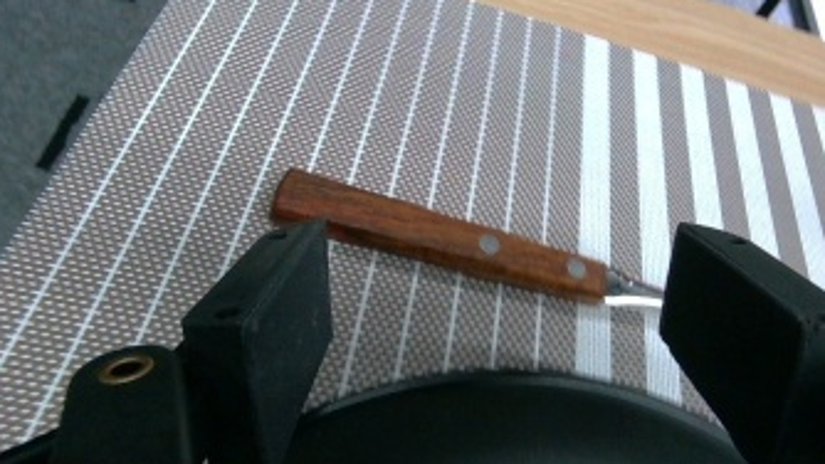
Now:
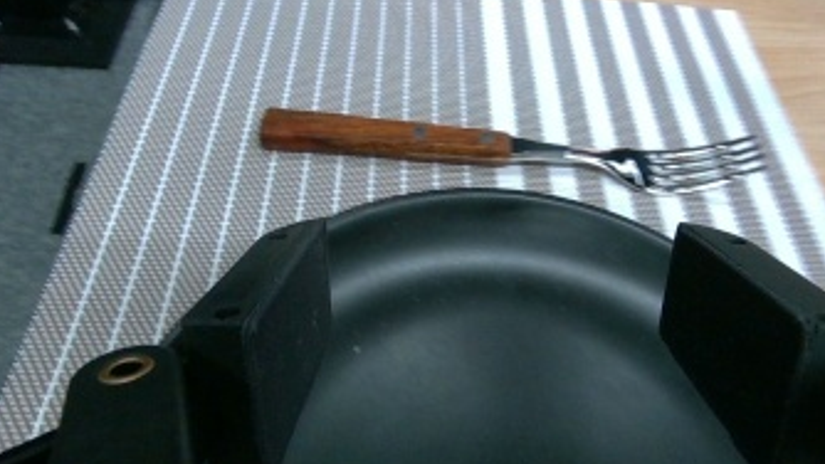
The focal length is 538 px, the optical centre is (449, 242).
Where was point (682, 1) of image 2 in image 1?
[820, 101]
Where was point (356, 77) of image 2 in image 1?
[415, 136]
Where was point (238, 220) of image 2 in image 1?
hidden
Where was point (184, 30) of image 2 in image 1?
[201, 25]
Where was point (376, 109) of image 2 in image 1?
[433, 188]
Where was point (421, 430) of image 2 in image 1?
out of view
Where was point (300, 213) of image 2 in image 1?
hidden
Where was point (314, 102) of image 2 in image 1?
[354, 162]
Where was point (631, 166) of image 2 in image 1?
hidden
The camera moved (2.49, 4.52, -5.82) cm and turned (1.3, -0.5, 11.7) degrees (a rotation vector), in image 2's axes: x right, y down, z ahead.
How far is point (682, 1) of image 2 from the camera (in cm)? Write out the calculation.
In image 1: (820, 101)
Lens distortion: small
With the camera's turn undone = (820, 101) rotated by (-1.3, 0.5, -11.7) degrees = (789, 41)
Parallax in x = 789 − 682 = 107 px
Pixels from centre = 789 − 449 = 340 px
Depth = (focal length × move right − pixels from centre × move ahead) ÷ parallax = (538 × 2.49 − 340 × (-5.82)) ÷ 107 = (1339.62 − (-1978.8)) ÷ 107 = 3318.42 ÷ 107 = 31.0 cm
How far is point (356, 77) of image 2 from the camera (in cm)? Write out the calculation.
In image 1: (415, 136)
Lens distortion: small
With the camera's turn undone = (415, 136) rotated by (-1.3, 0.5, -11.7) degrees = (400, 157)
Parallax in y = 157 − 77 = 80 px
Pixels from centre = 157 − 242 = -85 px
Depth = (focal length × move down − pixels from centre × move ahead) ÷ parallax = (538 × 4.52 − (-85) × (-5.82)) ÷ 80 = (2431.76 − 494.7) ÷ 80 = 1937.06 ÷ 80 = 24.2 cm
